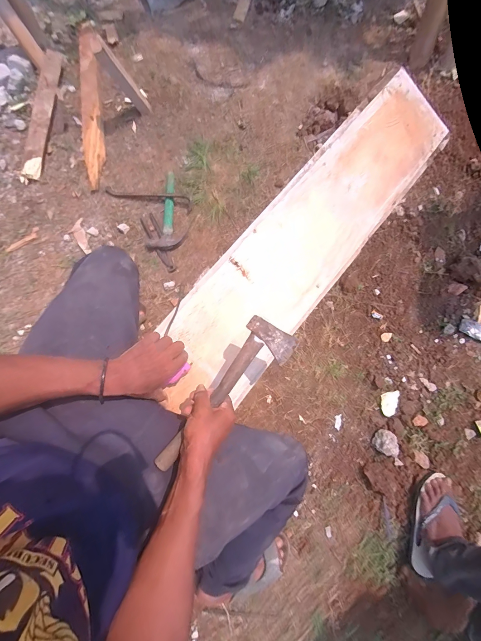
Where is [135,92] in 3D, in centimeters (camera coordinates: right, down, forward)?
(-37.9, -82.0, 111.9)

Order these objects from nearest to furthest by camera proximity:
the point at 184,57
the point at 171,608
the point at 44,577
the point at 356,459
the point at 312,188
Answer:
the point at 44,577
the point at 171,608
the point at 312,188
the point at 356,459
the point at 184,57

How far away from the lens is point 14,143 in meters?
1.14

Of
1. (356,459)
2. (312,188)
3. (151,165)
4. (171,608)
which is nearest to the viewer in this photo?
(171,608)

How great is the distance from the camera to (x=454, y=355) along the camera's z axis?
990 millimetres

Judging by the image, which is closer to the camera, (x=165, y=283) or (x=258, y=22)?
(x=165, y=283)

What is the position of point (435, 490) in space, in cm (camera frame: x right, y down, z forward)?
(51.6, 45.0, 82.6)

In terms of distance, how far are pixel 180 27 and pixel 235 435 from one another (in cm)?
177.2

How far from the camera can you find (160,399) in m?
0.55

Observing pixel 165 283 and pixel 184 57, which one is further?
pixel 184 57

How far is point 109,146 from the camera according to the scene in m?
1.14

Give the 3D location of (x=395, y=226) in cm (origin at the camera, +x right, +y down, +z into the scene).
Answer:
(54.6, -33.4, 109.9)

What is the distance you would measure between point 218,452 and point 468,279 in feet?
3.33

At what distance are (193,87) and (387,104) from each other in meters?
0.83

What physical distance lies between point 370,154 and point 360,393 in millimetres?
657

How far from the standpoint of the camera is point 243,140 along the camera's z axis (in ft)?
3.84

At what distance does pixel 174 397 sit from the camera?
60.5 cm

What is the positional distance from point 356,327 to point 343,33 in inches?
49.77

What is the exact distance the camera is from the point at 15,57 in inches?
47.01

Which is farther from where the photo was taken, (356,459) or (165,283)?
(165,283)

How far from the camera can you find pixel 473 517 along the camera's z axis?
87.0 cm

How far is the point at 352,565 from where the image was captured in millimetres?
832

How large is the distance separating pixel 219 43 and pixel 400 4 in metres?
0.83
